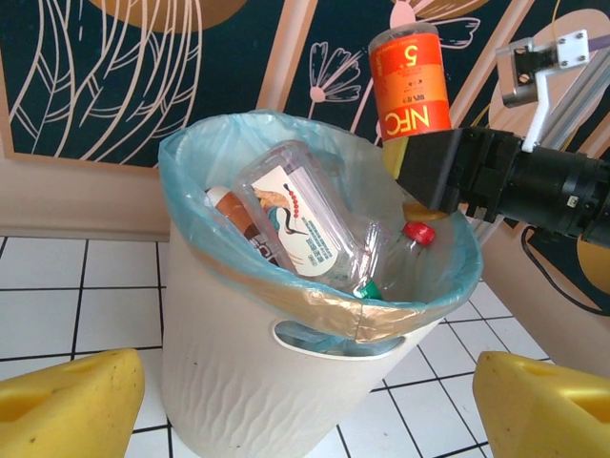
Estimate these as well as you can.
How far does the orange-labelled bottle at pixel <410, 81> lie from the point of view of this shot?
approximately 29.5 cm
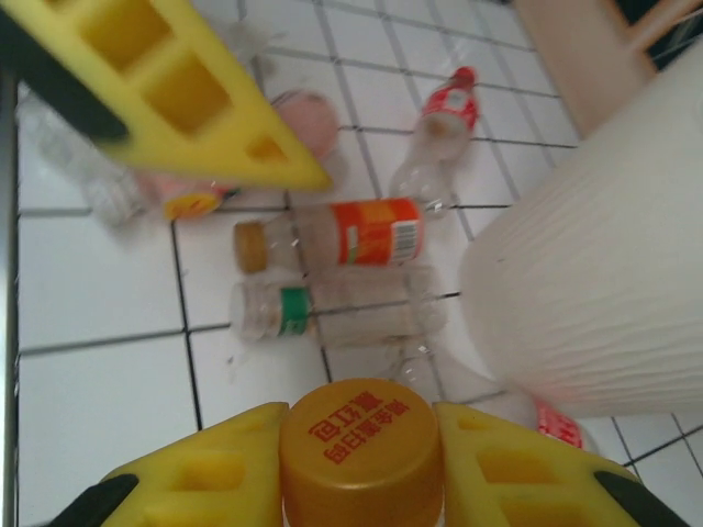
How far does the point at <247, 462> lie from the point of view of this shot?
approximately 6.8 cm
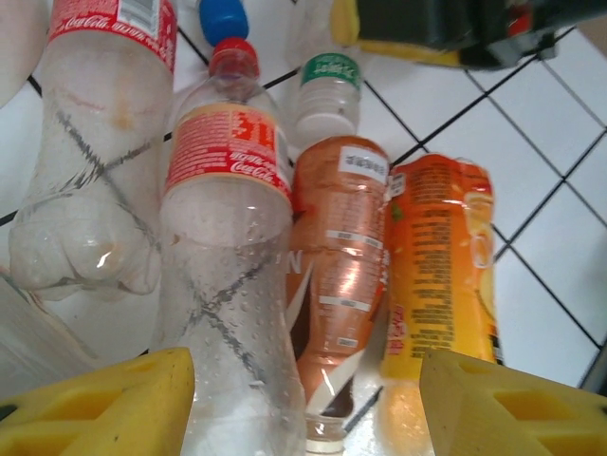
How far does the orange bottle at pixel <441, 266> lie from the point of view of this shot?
approximately 19.0 cm
